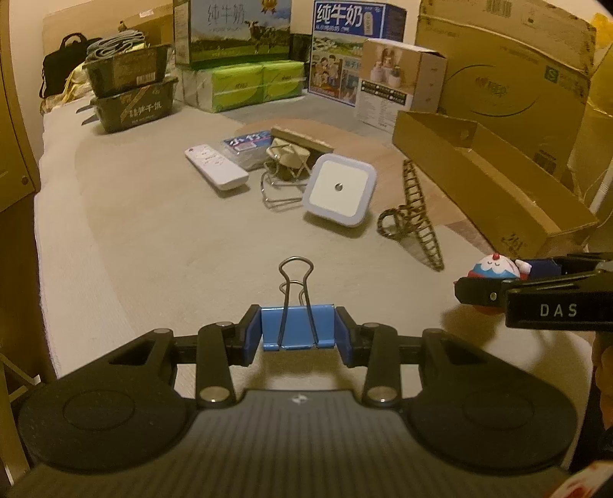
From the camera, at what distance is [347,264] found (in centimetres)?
25.2

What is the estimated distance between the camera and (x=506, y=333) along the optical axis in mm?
198

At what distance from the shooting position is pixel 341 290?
22.8 cm

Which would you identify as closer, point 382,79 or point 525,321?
point 525,321

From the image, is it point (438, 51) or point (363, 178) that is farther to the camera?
point (438, 51)

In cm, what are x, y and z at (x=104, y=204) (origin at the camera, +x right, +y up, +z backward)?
(-24.3, 4.7, -29.6)

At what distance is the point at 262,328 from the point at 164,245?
166mm

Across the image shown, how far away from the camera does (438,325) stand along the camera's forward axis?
0.206 meters

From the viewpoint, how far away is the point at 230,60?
549 mm

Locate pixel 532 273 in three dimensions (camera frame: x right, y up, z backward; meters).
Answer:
(0.192, -0.026, -0.177)

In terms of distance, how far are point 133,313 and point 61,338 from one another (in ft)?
0.245

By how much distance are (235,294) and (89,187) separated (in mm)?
298

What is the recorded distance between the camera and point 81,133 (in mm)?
495

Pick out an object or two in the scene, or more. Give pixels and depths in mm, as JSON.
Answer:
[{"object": "white remote", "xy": [216, 166], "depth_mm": 336}, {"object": "blue binder clip", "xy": [297, 326], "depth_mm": 137}, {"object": "small packet", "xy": [245, 143], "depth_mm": 357}, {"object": "figurine", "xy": [494, 268], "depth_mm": 166}, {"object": "flat box", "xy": [301, 138], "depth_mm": 348}, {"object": "square white night light", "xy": [339, 189], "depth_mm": 276}]

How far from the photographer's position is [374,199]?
1.092 ft

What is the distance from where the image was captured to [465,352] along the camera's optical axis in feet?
0.246

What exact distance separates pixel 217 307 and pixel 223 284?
2.3 cm

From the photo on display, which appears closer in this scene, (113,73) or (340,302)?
(340,302)
